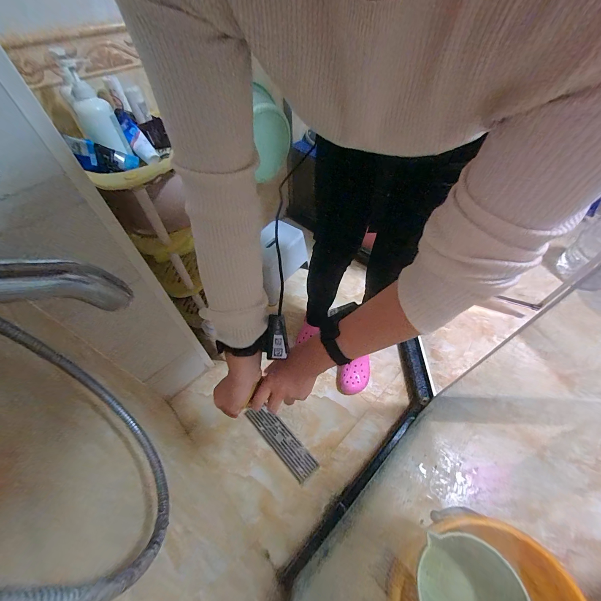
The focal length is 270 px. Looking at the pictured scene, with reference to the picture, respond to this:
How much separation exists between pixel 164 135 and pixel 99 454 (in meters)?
0.765

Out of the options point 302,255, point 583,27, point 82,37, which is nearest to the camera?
point 583,27

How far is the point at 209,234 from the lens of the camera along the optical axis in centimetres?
34.7

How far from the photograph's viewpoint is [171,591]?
301 millimetres

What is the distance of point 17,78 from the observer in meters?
0.348

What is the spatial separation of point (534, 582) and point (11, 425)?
89.7cm

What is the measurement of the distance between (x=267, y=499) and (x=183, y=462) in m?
0.275

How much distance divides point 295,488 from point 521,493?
63.9 cm

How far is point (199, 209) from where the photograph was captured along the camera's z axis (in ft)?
1.078

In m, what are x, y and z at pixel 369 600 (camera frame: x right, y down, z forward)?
(0.163, 0.706, 0.634)

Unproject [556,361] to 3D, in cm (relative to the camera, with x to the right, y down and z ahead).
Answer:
(95.3, 22.5, 100.2)

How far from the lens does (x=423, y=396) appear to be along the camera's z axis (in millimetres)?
890

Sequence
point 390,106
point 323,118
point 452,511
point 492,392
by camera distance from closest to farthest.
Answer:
point 390,106, point 323,118, point 452,511, point 492,392

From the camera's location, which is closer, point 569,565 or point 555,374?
point 569,565

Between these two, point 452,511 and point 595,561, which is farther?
point 595,561

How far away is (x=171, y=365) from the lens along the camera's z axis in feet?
2.896

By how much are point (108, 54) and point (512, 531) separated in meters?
1.493

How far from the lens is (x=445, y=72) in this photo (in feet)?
0.633

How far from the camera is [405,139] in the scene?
0.895 feet

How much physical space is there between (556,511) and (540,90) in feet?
3.515

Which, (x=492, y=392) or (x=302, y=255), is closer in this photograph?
(x=492, y=392)

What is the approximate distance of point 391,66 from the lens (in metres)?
0.202

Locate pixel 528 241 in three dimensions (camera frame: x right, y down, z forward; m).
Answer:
(0.191, -0.049, 0.225)
